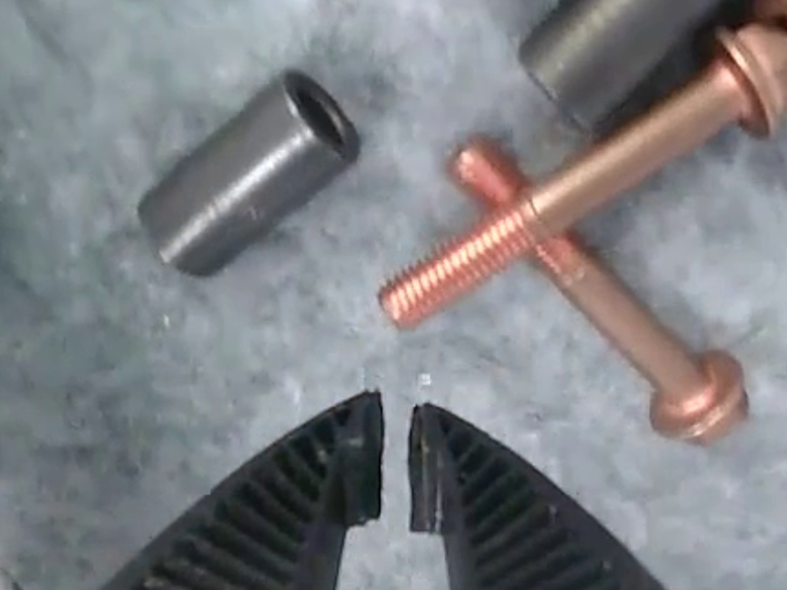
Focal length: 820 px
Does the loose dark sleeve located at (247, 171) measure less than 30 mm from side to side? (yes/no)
Yes.
